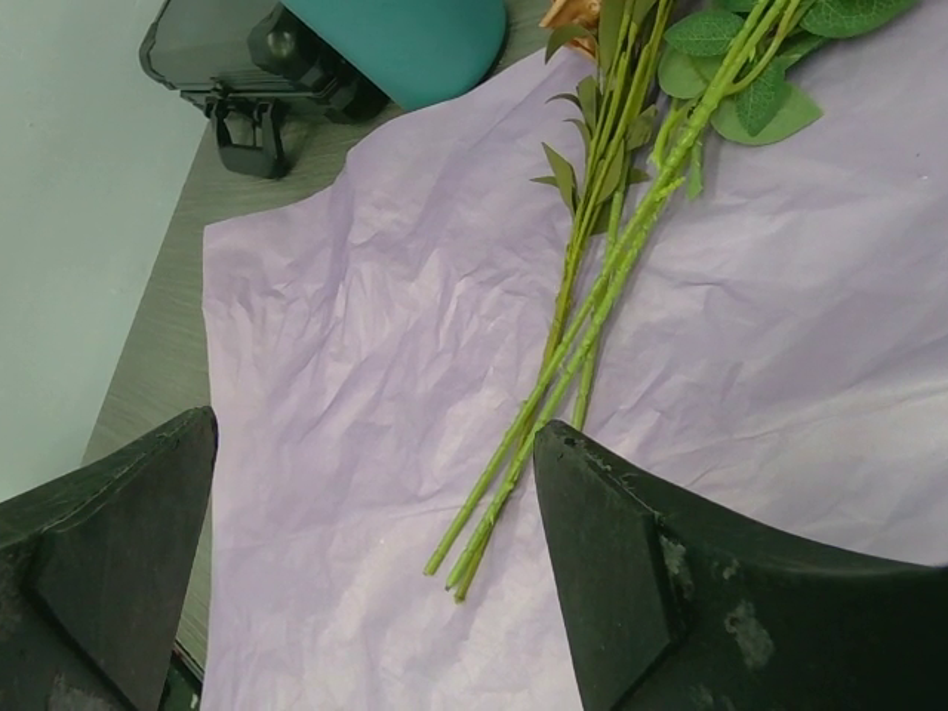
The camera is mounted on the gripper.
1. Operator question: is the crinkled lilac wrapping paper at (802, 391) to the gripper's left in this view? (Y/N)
N
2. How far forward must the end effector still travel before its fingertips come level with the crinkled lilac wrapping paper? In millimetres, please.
about 60mm
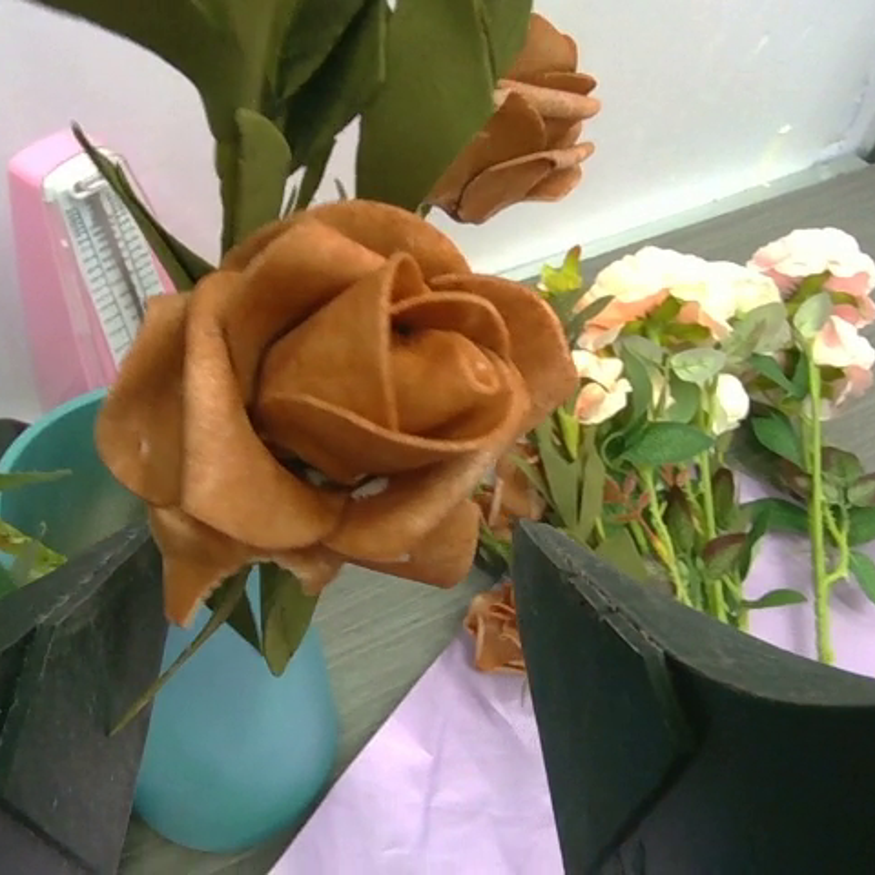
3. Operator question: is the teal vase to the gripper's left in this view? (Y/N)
Y
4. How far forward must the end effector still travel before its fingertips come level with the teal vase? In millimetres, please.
about 12mm
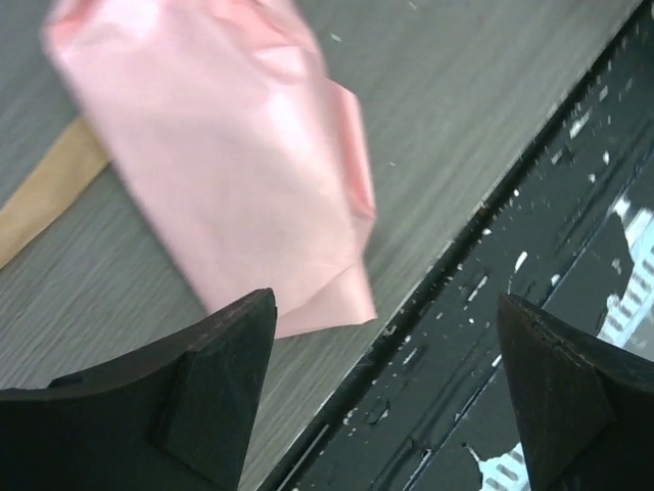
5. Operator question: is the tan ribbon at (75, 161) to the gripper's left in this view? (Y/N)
Y
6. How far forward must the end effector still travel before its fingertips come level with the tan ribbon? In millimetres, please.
about 97mm
